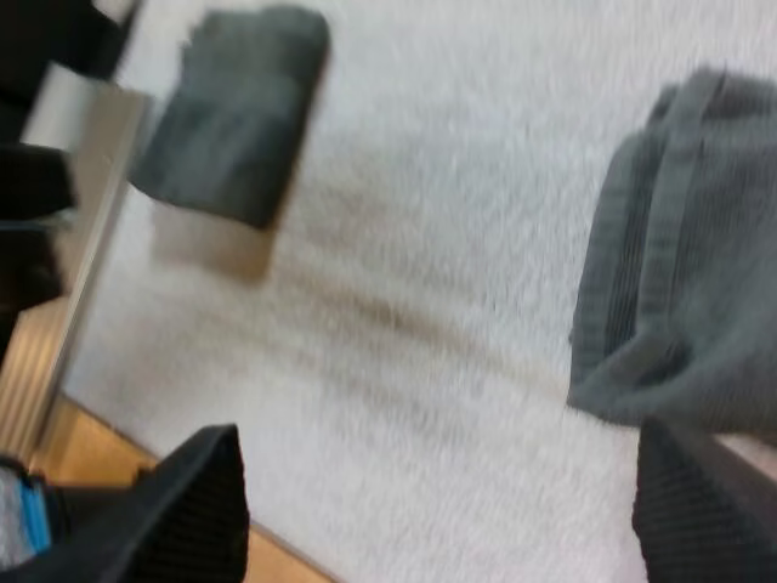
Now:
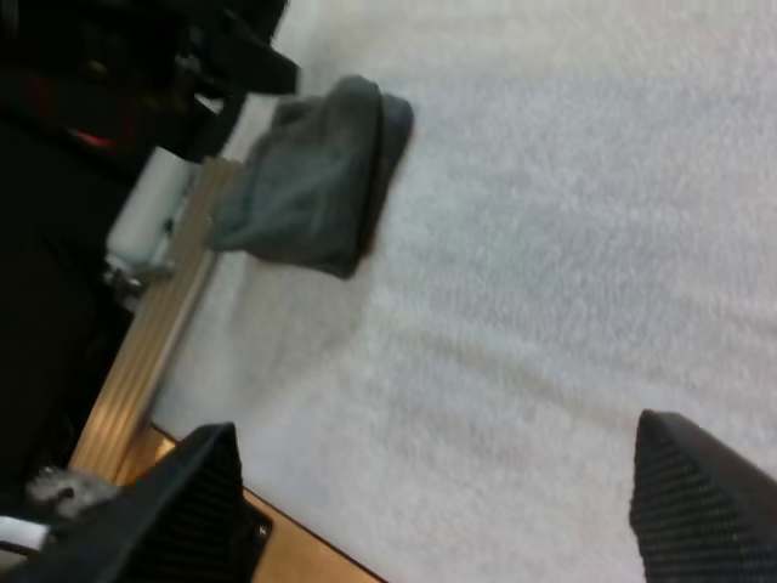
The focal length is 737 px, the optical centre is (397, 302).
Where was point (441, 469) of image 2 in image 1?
[382, 450]
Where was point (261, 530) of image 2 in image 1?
hidden
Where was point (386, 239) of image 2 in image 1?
[309, 183]
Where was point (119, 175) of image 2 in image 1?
[21, 100]
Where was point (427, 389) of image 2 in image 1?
[363, 359]
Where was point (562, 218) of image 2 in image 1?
[507, 158]
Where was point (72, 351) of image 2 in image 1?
out of view
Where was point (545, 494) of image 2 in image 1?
[497, 480]
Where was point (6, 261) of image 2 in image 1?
out of view
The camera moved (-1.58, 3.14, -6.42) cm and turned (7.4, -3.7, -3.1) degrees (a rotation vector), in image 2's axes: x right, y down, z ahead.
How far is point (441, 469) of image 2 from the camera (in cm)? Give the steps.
Same point in image 1: (382, 450)
Lens distortion: small
Without the rotation = (382, 450) rotated by (-7.4, 3.7, 3.1) degrees = (419, 553)
Parallax in y = 553 - 469 = 84 px
Pixels from centre = 553 - 302 = 251 px
Depth = (focal length * move down - pixels from centre * move ahead) / parallax = (737 * 3.14 - 251 * (-6.42)) / 84 = (2314.18 - (-1611.42)) / 84 = 3925.6 / 84 = 46.7 cm
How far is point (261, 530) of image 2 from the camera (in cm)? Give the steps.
Same point in image 1: hidden, so can't triangulate
Estimated depth ≈ 54.8 cm
